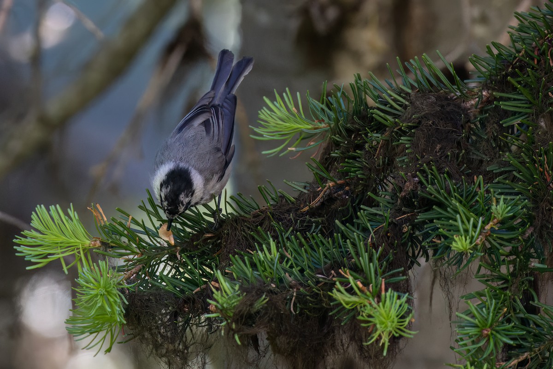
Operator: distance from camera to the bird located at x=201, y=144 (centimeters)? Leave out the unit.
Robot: 45.9
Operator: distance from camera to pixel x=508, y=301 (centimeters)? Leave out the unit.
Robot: 26.2
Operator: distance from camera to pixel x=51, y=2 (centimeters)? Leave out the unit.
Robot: 49.1
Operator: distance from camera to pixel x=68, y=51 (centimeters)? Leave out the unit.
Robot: 49.9
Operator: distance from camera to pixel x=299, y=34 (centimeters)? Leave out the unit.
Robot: 49.2
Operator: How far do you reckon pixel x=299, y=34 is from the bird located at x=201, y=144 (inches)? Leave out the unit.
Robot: 4.1
